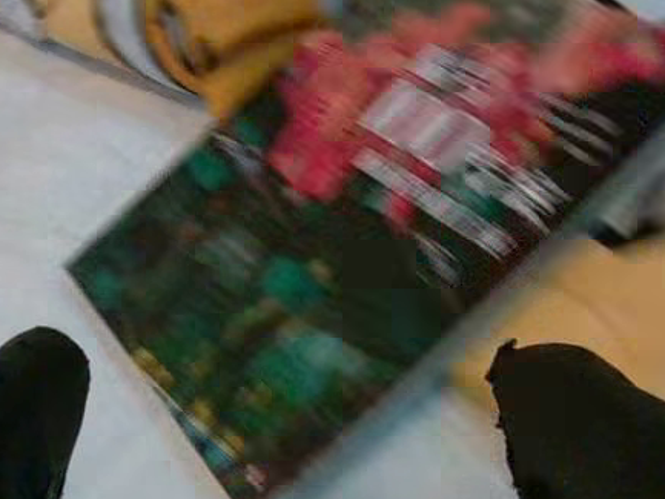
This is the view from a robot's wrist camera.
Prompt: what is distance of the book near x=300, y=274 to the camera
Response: about 21.5cm

